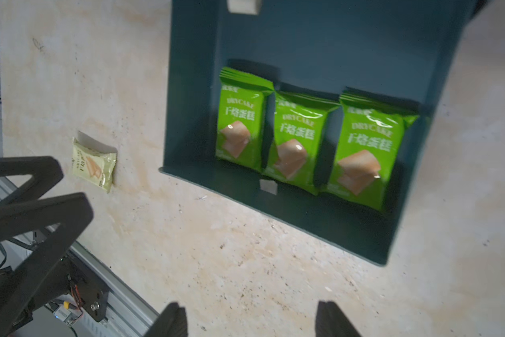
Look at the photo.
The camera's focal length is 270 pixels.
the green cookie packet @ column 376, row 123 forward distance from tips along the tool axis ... 111 millimeters
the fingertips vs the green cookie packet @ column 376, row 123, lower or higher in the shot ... lower
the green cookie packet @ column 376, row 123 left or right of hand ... right
